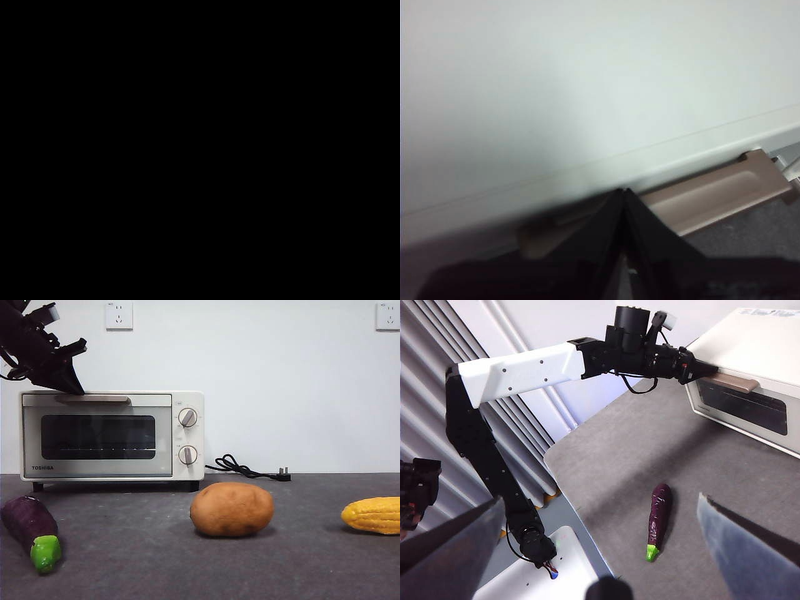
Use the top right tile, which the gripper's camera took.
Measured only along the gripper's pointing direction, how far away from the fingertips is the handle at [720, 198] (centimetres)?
2.4
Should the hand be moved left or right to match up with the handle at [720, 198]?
right
